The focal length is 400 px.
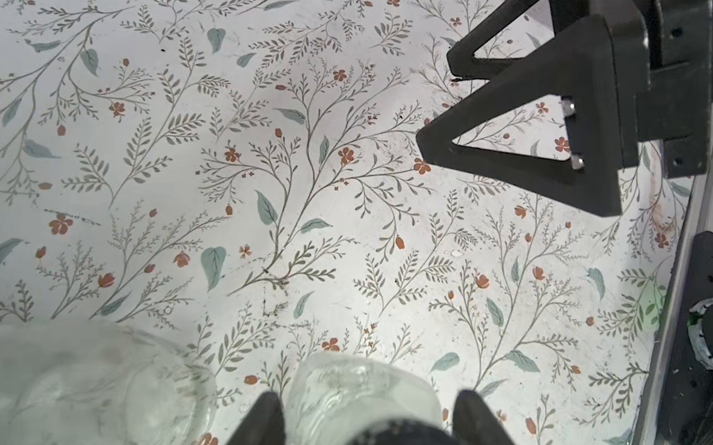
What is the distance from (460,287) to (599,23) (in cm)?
24.6

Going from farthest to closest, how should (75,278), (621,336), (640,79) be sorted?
(621,336) > (75,278) > (640,79)

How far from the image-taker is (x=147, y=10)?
0.398 m

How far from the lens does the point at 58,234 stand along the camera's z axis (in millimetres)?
322

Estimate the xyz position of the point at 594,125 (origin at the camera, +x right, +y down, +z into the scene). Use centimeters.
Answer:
(8.3, -3.2, 13.2)

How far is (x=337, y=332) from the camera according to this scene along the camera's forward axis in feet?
1.049

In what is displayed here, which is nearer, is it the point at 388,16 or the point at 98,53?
the point at 98,53

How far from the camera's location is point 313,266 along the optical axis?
33.5 cm

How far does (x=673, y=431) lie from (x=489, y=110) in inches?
12.87

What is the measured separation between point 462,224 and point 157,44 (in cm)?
33.6

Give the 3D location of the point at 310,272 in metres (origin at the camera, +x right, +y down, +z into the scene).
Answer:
(-0.037, 0.037, 0.333)

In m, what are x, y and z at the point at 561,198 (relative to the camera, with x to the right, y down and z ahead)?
(0.082, -0.009, 0.154)

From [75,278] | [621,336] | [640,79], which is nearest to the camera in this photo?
[640,79]

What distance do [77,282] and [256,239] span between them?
13.1 cm

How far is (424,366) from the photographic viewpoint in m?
0.319

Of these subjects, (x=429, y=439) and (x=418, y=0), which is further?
(x=418, y=0)

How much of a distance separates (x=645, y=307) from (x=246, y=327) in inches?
13.76

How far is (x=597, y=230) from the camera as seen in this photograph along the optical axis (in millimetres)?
375

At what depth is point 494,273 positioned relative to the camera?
35.0cm

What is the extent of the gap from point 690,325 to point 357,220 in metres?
0.308

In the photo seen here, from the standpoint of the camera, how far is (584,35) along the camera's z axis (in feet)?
0.410

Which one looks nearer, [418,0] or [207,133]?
[207,133]

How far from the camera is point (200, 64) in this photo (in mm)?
385
